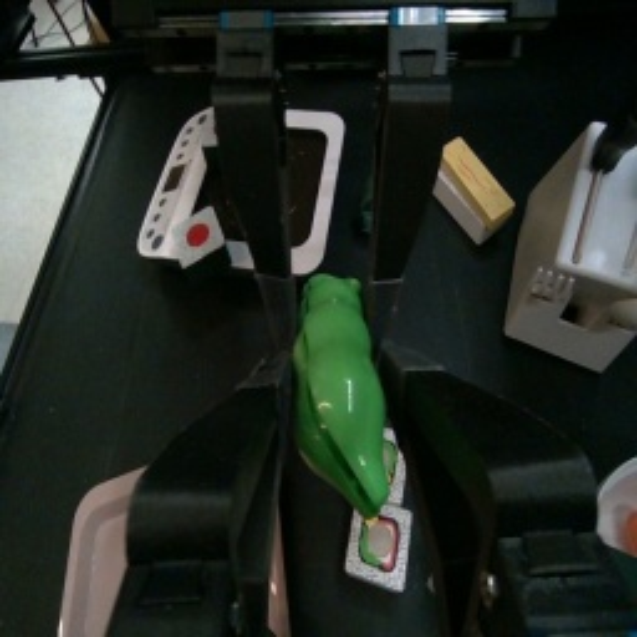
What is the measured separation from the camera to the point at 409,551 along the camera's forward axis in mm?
255

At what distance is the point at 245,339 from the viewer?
1.087ft

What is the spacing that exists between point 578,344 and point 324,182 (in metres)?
0.226

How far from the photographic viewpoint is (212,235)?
31.4 centimetres

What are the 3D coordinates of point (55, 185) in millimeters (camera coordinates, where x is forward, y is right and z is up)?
(1448, -990, 368)

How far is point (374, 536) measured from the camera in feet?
0.800

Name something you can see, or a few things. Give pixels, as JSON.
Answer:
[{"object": "pod", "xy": [339, 386]}]

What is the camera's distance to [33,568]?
26.5 centimetres

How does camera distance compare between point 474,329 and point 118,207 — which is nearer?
point 474,329

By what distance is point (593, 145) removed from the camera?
8.62 inches

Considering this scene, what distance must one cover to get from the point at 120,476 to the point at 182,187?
0.642ft

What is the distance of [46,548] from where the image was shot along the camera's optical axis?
0.270m

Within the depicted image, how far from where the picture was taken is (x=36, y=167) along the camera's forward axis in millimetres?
1496

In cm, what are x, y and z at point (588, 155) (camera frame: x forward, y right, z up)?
(22.2, 15.4, 6.9)

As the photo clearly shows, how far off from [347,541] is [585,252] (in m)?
0.198

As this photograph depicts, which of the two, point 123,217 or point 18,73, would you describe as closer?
point 123,217

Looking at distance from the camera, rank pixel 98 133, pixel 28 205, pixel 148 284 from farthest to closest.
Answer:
pixel 28 205
pixel 98 133
pixel 148 284

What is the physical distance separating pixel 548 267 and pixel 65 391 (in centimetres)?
36.8
